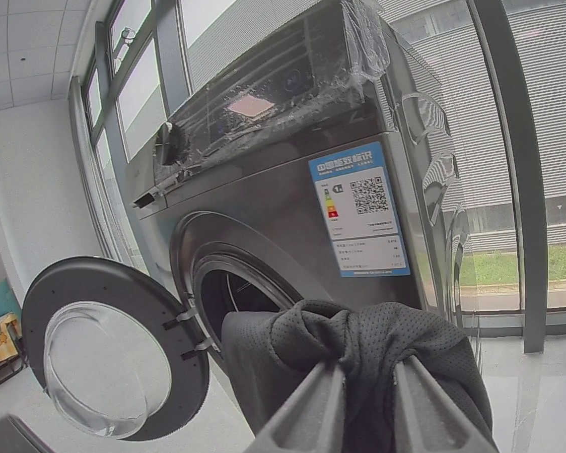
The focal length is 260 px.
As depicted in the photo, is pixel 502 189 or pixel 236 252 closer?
pixel 236 252

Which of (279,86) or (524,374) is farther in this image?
(524,374)

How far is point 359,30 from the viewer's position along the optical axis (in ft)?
0.514

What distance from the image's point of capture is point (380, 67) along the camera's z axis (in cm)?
16.4

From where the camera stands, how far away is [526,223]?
0.458 m

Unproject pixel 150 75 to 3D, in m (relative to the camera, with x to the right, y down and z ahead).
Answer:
(-1.012, -1.045, 1.713)

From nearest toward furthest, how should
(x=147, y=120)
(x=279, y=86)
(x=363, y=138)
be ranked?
(x=363, y=138) → (x=279, y=86) → (x=147, y=120)

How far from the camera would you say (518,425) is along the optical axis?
371 mm

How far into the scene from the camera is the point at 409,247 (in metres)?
0.186

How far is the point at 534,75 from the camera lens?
1.258ft

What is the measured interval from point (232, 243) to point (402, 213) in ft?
0.769

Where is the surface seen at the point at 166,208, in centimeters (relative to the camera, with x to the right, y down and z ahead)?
(-19.6, -2.8, 44.3)

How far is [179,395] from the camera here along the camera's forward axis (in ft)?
1.782

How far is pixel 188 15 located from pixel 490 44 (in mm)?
1577

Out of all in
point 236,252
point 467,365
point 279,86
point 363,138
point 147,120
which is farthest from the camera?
point 147,120

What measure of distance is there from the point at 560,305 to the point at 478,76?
78.3cm

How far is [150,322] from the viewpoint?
20.48 inches

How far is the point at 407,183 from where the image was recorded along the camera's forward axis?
18.1 centimetres

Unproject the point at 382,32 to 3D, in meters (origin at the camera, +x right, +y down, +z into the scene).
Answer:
(0.070, -0.157, 0.168)

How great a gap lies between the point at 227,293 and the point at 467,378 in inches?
20.96

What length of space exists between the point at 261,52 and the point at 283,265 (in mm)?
217

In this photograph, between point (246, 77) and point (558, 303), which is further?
point (558, 303)

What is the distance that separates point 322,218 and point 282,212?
4.6 cm
